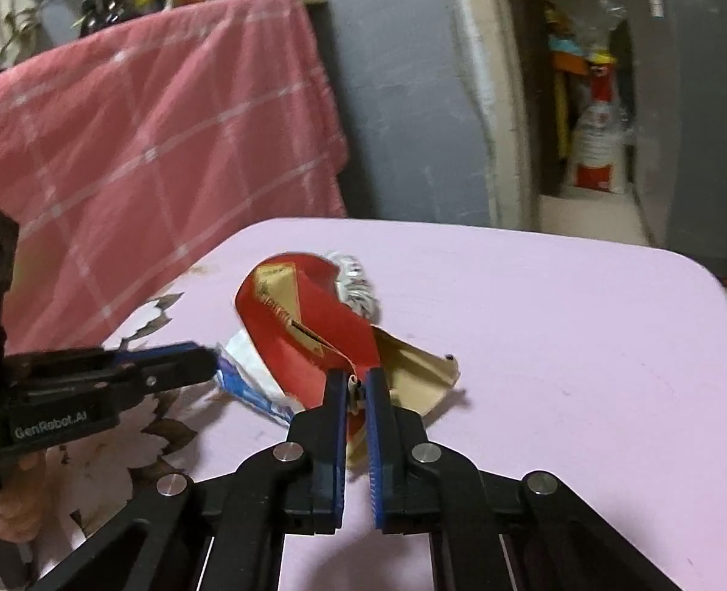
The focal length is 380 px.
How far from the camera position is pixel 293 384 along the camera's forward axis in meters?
0.141

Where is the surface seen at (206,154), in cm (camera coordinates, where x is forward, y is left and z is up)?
(34.6, 16.3, 14.6)

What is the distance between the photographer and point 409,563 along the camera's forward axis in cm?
11.0

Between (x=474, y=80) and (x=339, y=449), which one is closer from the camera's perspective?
(x=339, y=449)

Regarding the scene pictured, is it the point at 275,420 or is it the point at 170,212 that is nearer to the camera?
the point at 275,420

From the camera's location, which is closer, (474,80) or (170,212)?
(170,212)

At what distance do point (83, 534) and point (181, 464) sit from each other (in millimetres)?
79

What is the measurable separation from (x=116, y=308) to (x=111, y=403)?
0.734 feet

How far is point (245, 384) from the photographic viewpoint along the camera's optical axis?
0.574 feet

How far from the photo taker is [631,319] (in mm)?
168

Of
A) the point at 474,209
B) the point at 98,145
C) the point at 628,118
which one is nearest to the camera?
the point at 98,145

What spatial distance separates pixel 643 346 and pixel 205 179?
39.6 cm

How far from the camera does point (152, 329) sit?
27.0 cm

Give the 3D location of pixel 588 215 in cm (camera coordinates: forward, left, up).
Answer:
(107.4, -75.8, 26.1)

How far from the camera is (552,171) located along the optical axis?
1.172 metres

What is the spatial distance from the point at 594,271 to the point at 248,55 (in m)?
0.408

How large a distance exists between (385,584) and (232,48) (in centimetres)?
46.9

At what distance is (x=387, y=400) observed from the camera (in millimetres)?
98

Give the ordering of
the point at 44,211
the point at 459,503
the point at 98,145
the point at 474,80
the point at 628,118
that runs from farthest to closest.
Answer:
the point at 628,118
the point at 474,80
the point at 98,145
the point at 44,211
the point at 459,503

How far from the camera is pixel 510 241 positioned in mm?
253

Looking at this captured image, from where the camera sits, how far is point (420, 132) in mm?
531

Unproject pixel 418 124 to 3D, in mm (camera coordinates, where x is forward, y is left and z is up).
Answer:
(523, -86, 258)

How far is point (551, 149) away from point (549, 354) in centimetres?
122.9
